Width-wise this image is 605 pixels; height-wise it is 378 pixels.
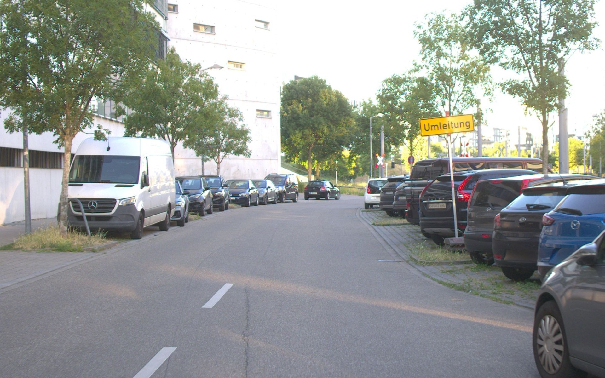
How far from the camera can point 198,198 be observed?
118 ft

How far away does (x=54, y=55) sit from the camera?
72.4 feet

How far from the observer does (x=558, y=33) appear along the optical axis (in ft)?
71.4

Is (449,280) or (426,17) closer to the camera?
(449,280)

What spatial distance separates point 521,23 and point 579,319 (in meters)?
14.9

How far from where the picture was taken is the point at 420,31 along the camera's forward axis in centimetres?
3617

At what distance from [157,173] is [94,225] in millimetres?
2718

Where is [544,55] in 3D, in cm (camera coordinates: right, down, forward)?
(486, -257, 2152)

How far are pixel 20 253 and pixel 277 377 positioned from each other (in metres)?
13.2

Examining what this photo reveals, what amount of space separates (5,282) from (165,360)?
24.3ft

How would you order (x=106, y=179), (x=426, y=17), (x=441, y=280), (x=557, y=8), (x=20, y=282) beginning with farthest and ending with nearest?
1. (x=426, y=17)
2. (x=106, y=179)
3. (x=557, y=8)
4. (x=441, y=280)
5. (x=20, y=282)

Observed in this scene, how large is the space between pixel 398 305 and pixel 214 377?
5.30 m

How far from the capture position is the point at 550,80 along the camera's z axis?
71.1 feet

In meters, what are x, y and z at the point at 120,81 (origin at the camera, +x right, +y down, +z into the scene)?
(-3.64, -2.09, 21.90)

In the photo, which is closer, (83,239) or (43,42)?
(83,239)

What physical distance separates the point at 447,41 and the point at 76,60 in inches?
669

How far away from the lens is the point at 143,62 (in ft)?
76.2

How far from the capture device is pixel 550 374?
791 centimetres

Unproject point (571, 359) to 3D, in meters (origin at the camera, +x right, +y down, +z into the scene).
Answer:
(1.91, 1.22, 7.62)

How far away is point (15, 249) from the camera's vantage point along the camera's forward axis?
2103 centimetres

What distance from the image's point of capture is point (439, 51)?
118 ft

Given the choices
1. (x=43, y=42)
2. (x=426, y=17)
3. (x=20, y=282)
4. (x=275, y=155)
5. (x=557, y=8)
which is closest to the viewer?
(x=20, y=282)

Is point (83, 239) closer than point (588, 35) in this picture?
No
